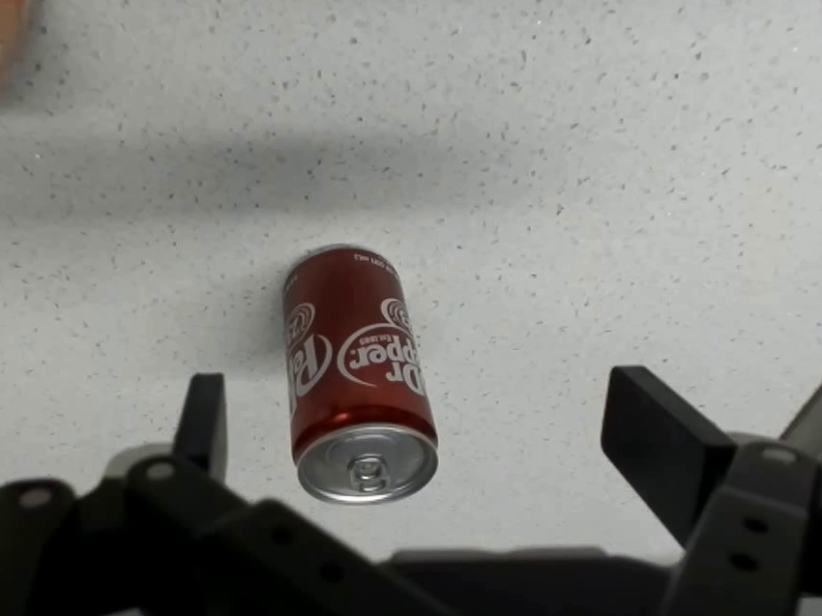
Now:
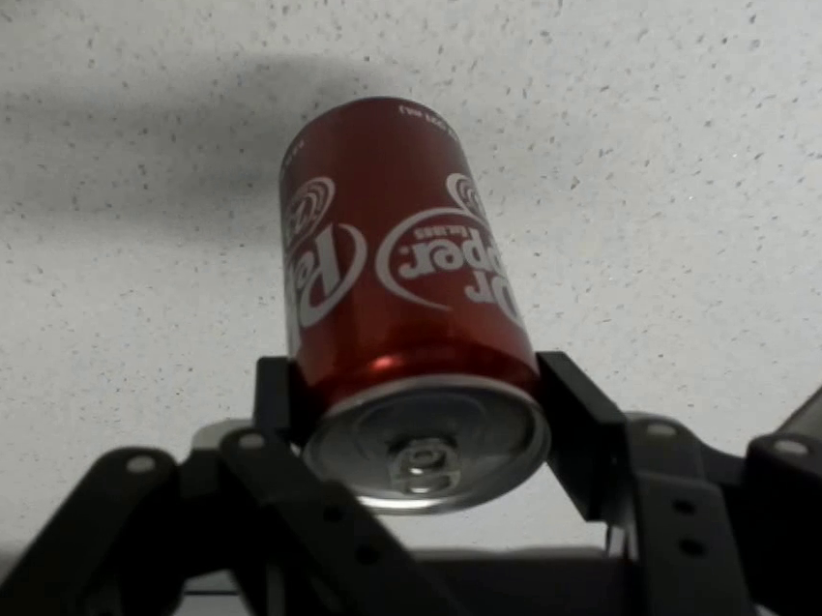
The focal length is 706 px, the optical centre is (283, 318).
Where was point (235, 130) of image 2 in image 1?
[250, 188]
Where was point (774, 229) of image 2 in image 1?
[752, 236]
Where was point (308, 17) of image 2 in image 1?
[306, 89]
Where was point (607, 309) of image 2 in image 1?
[607, 321]
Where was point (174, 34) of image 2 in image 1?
[191, 113]
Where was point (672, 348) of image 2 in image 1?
[674, 353]
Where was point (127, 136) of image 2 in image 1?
[155, 202]
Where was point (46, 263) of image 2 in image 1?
[90, 318]
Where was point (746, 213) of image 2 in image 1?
[722, 223]
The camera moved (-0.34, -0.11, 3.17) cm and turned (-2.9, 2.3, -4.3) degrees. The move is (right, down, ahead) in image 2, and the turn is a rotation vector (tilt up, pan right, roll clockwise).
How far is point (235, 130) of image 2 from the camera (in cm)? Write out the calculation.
Match in image 1: (250, 188)
Lens distortion: small
With the camera's turn undone = (250, 188) rotated by (2.9, -2.3, 4.3) degrees = (232, 147)
Parallax in y = 147 - 130 = 17 px
Pixels from centre = 147 - 318 = -171 px
Depth = (focal length * move down - pixels from centre * move ahead) / parallax = (706 * (-0.11) - (-171) * 3.17) / 17 = (-77.66 - (-542.07)) / 17 = 464.41 / 17 = 27.3 cm
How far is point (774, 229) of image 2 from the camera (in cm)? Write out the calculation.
Match in image 1: (752, 236)
Lens distortion: small
With the camera's turn undone = (752, 236) rotated by (2.9, -2.3, 4.3) degrees = (721, 236)
Parallax in x = 721 - 774 = -53 px
Pixels from centre = 721 - 283 = 438 px
Depth = (focal length * move right - pixels from centre * move ahead) / parallax = (706 * (-0.34) - 438 * 3.17) / (-53) = (-240.04 - 1388.46) / (-53) = -1628.5 / (-53) = 30.7 cm
